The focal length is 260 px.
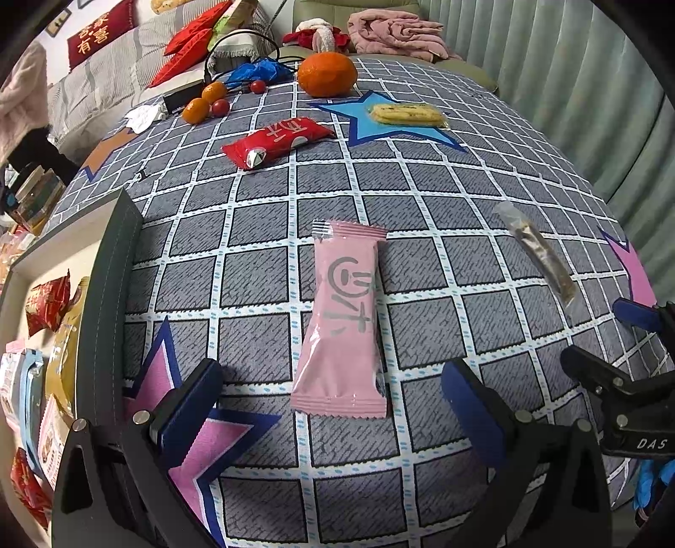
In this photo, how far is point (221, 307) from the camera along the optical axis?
125 mm

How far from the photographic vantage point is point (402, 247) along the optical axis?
0.467ft

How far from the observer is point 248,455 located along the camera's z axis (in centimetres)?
9.0

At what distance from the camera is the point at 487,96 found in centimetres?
32.4

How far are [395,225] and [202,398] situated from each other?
5.34 inches

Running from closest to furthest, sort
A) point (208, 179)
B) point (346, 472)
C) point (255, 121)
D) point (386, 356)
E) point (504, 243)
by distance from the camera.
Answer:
point (346, 472), point (386, 356), point (504, 243), point (208, 179), point (255, 121)

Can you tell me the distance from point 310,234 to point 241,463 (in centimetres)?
12.4

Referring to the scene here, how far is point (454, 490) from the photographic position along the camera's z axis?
79 mm

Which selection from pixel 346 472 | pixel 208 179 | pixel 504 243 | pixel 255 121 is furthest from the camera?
pixel 255 121

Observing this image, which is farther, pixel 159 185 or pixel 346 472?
pixel 159 185

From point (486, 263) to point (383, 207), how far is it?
74 mm

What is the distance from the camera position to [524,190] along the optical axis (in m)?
0.18

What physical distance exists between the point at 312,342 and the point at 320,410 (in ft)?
0.10

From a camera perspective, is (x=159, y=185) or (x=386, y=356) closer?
(x=386, y=356)

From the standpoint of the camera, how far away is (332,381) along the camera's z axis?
9.9cm

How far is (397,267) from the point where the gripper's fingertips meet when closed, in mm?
58

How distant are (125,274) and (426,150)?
255 mm

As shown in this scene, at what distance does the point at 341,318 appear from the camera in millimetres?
107

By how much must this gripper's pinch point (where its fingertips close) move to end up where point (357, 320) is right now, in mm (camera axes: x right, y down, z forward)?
(11, -21, -24)

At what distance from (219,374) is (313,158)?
166mm

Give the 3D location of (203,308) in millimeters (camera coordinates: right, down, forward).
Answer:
(-67, 11, 124)

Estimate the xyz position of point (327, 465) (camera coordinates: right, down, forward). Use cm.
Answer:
(-0.2, 7.3, 8.9)

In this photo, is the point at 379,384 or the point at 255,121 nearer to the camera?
the point at 379,384

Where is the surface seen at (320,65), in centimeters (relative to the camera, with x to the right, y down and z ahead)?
(-1.3, -25.5, 21.6)

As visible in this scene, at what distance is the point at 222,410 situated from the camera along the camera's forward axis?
10.0 centimetres

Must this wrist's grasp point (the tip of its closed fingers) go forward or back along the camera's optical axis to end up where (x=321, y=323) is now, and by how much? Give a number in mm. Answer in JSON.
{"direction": "back", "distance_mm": 24}

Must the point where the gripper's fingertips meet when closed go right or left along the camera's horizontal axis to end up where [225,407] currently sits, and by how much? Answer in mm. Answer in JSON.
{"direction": "left", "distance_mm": 47}
